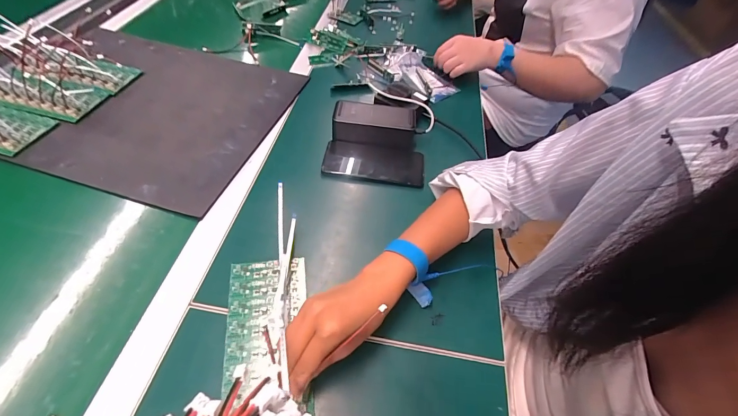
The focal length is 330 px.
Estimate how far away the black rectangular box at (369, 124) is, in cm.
54.6
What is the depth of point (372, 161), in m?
0.52
